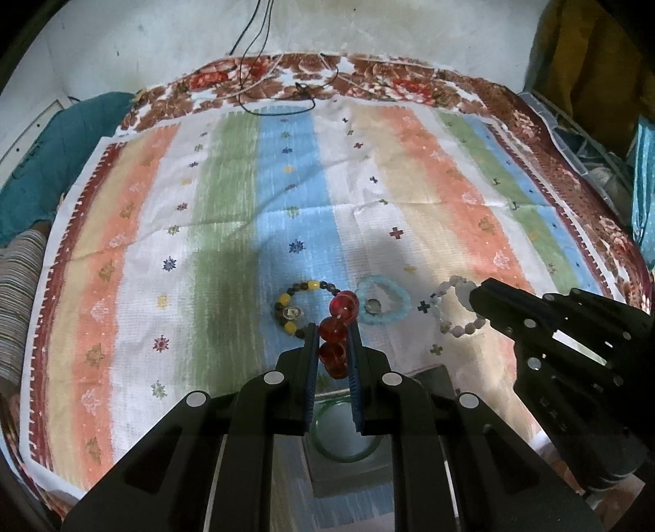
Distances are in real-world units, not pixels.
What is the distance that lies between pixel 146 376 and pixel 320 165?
1.385 ft

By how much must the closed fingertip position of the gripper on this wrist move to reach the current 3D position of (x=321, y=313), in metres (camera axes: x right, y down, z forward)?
(-0.012, 0.016, 0.161)

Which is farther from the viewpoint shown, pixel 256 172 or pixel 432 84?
pixel 432 84

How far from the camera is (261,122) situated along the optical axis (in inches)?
19.50

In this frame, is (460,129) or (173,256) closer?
(173,256)

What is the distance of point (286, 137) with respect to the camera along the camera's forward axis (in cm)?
46.4

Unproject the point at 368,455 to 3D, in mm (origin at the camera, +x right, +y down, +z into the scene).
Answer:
(38, 192, 207)

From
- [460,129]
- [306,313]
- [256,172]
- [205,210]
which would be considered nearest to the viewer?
[306,313]

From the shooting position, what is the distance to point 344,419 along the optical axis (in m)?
0.228

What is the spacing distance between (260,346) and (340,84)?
0.741m

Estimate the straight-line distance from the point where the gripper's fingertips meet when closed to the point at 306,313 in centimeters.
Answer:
16.1

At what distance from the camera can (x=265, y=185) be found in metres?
0.388

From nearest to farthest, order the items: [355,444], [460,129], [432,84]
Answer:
[355,444], [460,129], [432,84]

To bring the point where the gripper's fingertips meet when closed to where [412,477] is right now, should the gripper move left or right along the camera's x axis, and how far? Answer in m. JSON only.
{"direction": "right", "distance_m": 0.018}

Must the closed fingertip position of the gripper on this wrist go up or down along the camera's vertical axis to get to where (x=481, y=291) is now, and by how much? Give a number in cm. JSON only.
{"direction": "up", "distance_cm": 2.1}

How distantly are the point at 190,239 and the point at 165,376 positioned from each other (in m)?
0.194

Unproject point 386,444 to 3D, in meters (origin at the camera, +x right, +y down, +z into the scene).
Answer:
(0.058, 0.184, 0.214)

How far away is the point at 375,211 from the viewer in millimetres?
370

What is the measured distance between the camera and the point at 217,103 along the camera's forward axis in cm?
54.4

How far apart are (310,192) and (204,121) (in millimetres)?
396

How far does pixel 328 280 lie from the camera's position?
31.2cm

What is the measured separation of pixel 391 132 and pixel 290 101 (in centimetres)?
28.5

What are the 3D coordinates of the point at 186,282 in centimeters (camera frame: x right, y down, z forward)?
(-18.9, 1.7, 28.9)

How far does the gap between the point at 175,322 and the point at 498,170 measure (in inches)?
28.88

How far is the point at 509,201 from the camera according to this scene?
44.1 cm

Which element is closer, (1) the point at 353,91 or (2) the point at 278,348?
(2) the point at 278,348

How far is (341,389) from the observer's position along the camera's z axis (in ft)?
0.787
